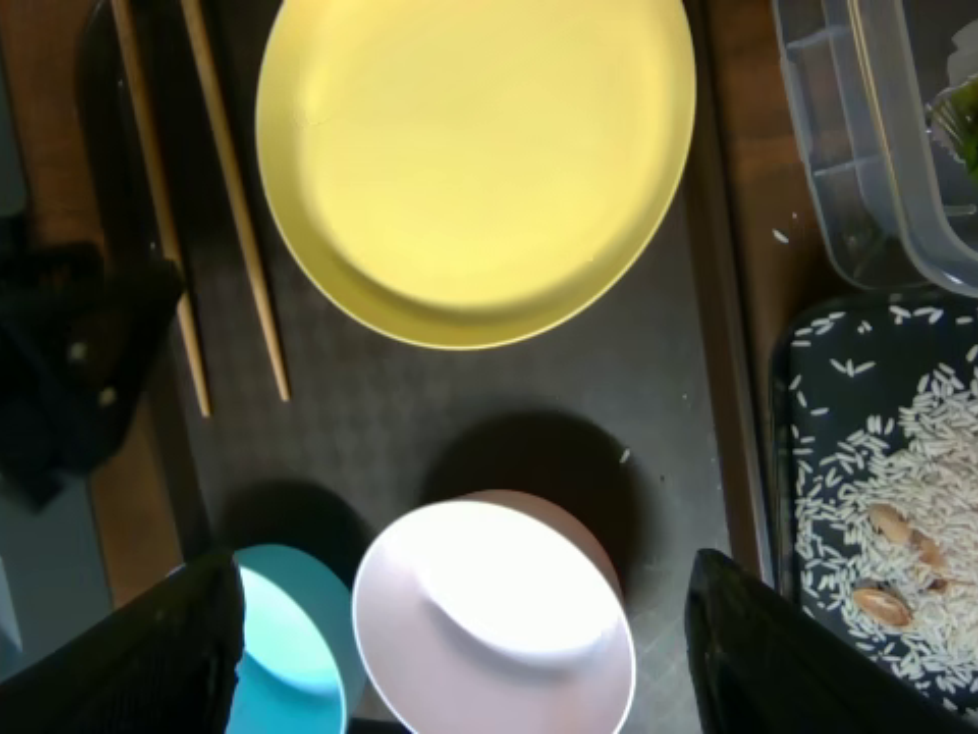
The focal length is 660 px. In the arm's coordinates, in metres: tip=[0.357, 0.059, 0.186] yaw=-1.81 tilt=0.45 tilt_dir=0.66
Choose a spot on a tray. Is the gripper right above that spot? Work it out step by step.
Tray: pixel (907, 347)
Where the gripper would land: (625, 383)
Gap right in the image: about 0.098 m
Gap up in the image: about 0.020 m
Image right, in the arm's axes = (cos(yaw), sin(yaw)) = (cos(-1.81), sin(-1.81)) = (-0.237, -0.972)
Image up, in the arm's axes = (-sin(yaw), cos(yaw)) = (0.972, -0.237)
Move = gap right * image right + gap up * image up = 0.098 * (-0.237, -0.972) + 0.020 * (0.972, -0.237) = (-0.004, -0.100) m
Target = tip + move = (0.357, 0.059) + (-0.004, -0.100) = (0.353, -0.041) m
Length of the move = sqrt((-0.004)^2 + (-0.100)^2) = 0.100 m
Lined up (within 0.02 m)? 0.100 >= 0.02, so no
